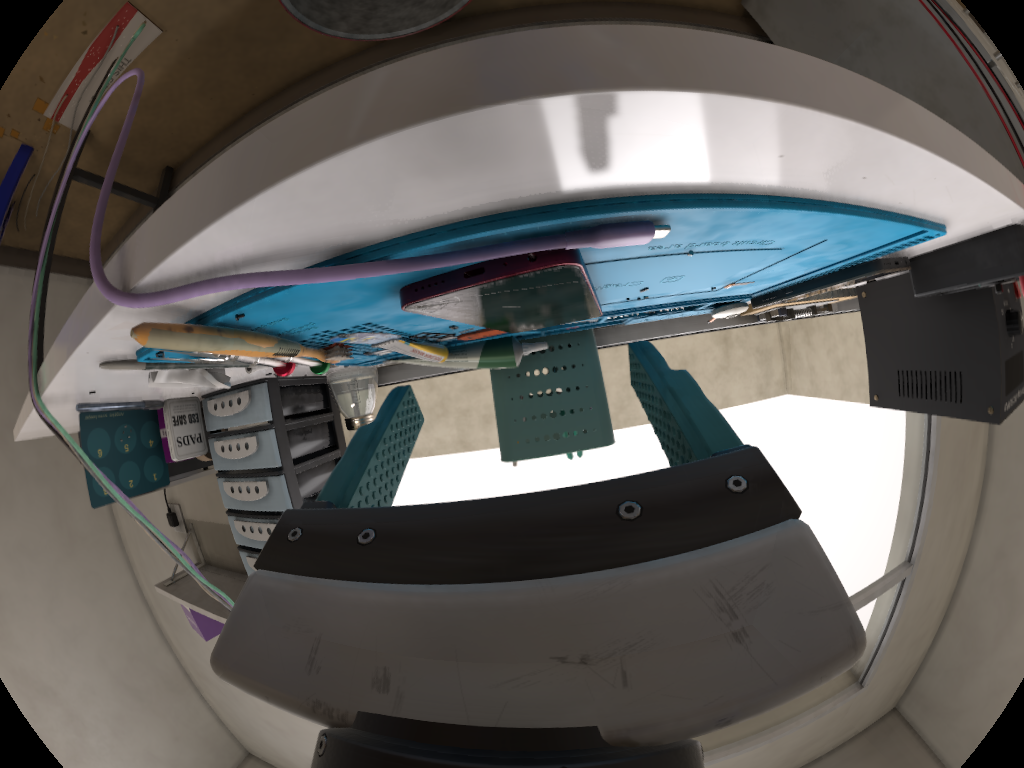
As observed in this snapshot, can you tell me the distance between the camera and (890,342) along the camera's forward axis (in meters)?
0.230

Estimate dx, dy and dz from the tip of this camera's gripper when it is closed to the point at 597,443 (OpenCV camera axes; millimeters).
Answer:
(94, 68, 243)

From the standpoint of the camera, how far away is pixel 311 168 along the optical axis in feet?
0.171

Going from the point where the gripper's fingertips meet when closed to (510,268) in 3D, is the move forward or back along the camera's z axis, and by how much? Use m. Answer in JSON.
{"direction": "back", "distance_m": 0.033}

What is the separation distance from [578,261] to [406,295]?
0.220ft

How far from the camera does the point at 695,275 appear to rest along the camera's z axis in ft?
0.625

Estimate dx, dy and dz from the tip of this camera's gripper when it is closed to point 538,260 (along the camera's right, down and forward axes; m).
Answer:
(0.006, -0.042, -0.036)

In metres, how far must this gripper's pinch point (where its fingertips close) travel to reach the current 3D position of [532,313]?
0.067

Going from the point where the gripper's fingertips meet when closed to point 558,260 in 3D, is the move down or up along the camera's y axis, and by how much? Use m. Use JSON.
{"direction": "up", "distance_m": 0.042}

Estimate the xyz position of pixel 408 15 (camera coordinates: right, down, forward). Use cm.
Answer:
(-15.7, -56.0, 31.4)

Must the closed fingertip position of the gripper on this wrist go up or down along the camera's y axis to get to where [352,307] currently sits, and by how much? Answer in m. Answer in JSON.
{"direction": "up", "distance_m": 0.035}

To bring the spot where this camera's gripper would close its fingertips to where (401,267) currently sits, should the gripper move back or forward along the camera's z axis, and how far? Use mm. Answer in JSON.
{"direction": "back", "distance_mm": 54}

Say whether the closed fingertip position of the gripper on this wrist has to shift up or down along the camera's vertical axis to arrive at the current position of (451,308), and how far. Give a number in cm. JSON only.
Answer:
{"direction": "up", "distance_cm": 3.4}

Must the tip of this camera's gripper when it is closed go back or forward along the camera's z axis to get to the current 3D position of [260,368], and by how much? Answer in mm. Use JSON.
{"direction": "forward", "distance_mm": 83}

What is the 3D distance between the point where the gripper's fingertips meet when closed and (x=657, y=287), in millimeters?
130

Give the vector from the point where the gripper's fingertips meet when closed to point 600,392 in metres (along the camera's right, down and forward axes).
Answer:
(0.097, 0.010, 0.245)

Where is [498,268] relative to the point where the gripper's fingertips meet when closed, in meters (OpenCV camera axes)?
(-0.008, -0.041, -0.031)

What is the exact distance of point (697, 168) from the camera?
0.072 m
